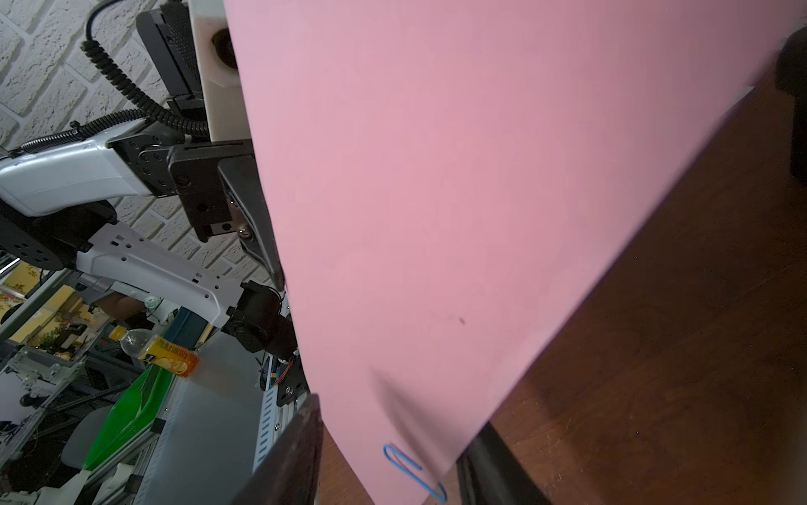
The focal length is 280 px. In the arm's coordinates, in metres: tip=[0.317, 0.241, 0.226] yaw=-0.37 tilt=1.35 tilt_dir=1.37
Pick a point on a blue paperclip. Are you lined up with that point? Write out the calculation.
Blue paperclip: pixel (415, 472)
Going straight down, the gripper lands at: (396, 412)
Gap right in the image ≈ -0.009 m (measured parallel to the ground, though from here the point appears right of the landing spot)
Gap up in the image ≈ -0.011 m
Image right, in the arm's axes = (cos(yaw), sin(yaw)) = (cos(-0.37), sin(-0.37)) = (0.932, -0.362)
Image up, in the arm's axes = (-sin(yaw), cos(yaw)) = (0.362, 0.932)
Move = gap right × image right + gap up × image up = -0.009 × (0.932, -0.362) + (-0.011) × (0.362, 0.932) = (-0.012, -0.007) m
New position = tip + move = (0.317, 0.241) + (-0.012, -0.007) = (0.305, 0.234) m
Length of the move = √((-0.012)² + (-0.007)²) = 0.014 m
Lined up (within 0.02 m)? 0.014 < 0.02, so yes
